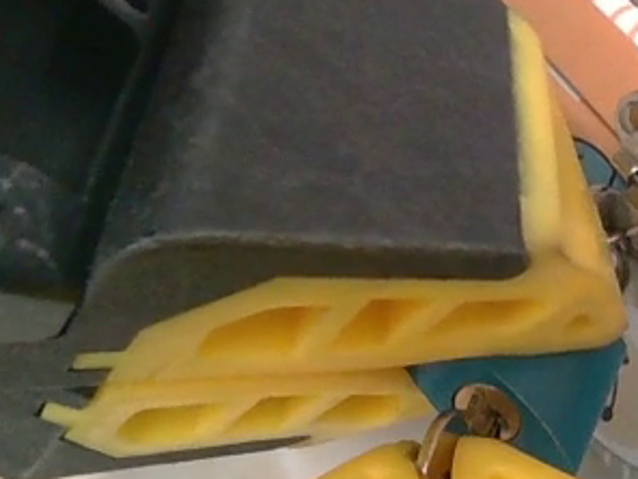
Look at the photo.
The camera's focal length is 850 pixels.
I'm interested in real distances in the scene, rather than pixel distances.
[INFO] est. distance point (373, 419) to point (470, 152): 4.2 centimeters
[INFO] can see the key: 1
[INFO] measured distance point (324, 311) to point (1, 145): 2.9 centimeters
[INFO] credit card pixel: no credit card in this image
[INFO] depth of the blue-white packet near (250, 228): no blue-white packet in this image
